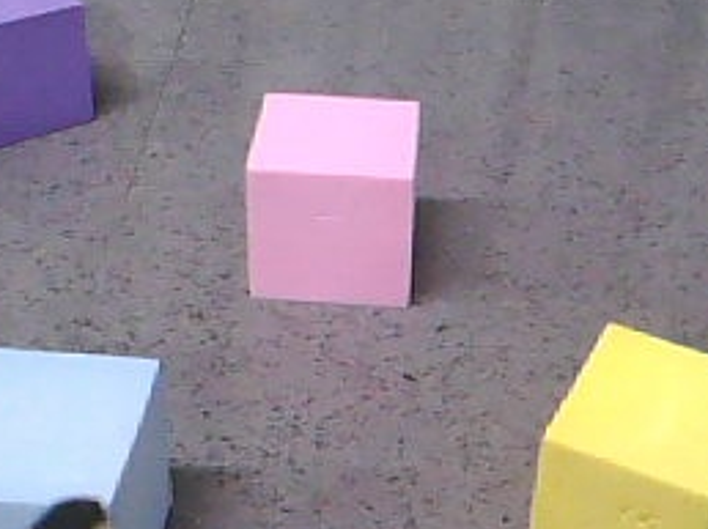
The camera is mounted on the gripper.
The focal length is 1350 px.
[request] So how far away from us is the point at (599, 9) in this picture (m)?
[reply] The depth is 0.756 metres.
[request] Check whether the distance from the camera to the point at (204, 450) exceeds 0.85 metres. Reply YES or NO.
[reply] NO
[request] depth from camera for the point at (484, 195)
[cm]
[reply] 59.4 centimetres from the camera.
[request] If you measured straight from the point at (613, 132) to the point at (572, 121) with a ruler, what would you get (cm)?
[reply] That's roughly 2.1 centimetres.
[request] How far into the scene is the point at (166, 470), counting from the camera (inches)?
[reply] That's 16.5 inches.
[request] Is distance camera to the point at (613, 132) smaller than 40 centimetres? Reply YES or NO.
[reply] NO
